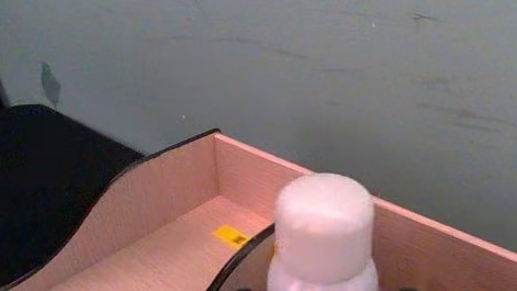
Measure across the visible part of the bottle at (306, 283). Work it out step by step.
Actual size ≈ 4.3 cm
Edge pixels: (267, 283), (378, 283)
Size in pixels = 378 − 267 = 111 px
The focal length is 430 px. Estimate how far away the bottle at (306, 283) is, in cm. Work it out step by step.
Depth = focal length × actual size ÷ size in pixels = 430 × 4.3 ÷ 111 = 16.7 cm
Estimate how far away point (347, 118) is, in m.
0.358
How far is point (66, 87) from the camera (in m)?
0.664
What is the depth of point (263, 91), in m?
0.404
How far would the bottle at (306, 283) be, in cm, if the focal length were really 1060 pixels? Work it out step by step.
Depth = focal length × actual size ÷ size in pixels = 1060 × 4.3 ÷ 111 = 41.1 cm
